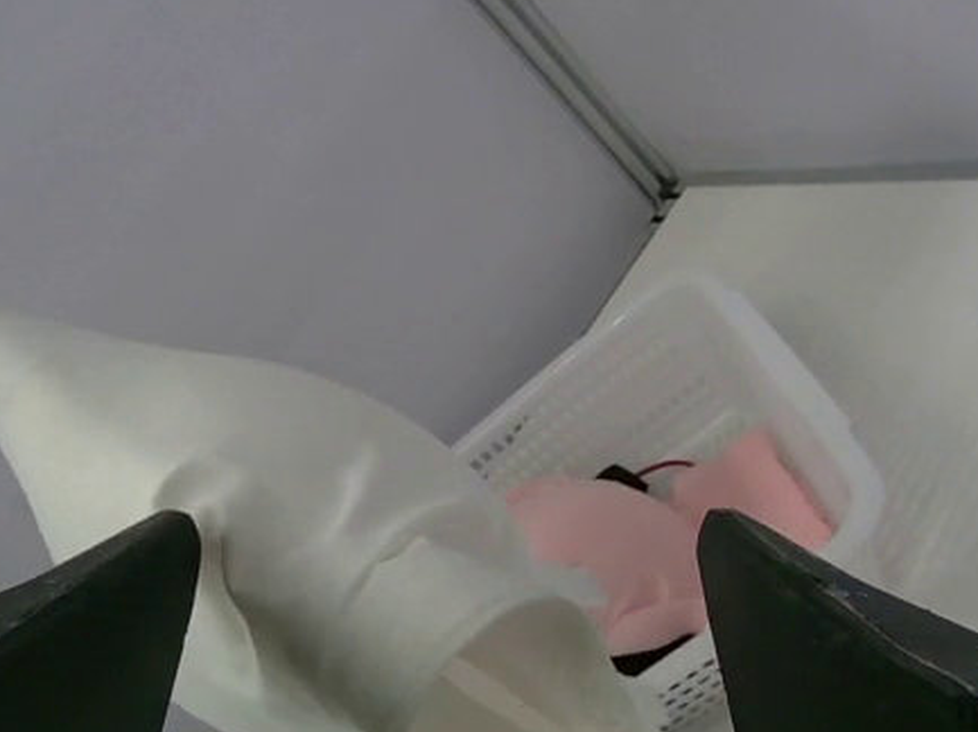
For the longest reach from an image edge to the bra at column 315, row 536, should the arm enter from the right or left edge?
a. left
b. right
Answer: b
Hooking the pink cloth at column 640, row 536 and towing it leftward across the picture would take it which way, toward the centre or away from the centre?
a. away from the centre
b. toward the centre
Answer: b
